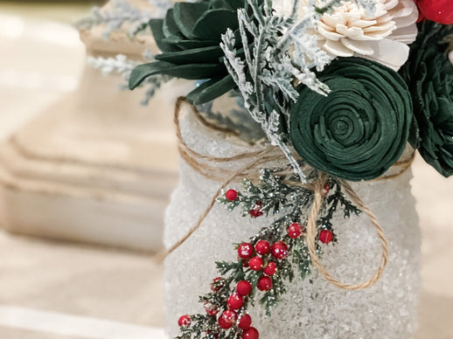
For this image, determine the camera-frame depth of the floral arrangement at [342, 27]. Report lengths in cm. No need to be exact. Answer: Maybe 56 cm.
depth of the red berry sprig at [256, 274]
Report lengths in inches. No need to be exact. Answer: I'd estimate 23 in.
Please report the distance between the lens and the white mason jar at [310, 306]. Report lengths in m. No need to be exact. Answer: Around 0.60 m.
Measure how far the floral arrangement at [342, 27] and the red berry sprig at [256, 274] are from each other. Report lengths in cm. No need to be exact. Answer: roughly 11 cm
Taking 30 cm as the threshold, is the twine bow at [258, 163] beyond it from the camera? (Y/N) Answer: Y
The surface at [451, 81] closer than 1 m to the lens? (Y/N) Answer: Y
